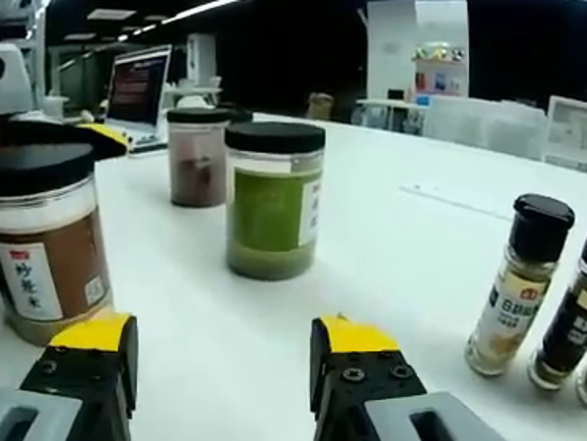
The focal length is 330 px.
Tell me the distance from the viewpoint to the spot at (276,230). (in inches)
10.2 inches.

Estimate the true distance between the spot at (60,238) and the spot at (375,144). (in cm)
84.1 centimeters.

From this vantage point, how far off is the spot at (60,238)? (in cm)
14.5 centimeters.

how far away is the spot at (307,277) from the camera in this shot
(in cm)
28.5 centimeters.

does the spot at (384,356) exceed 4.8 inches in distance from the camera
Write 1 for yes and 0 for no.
0

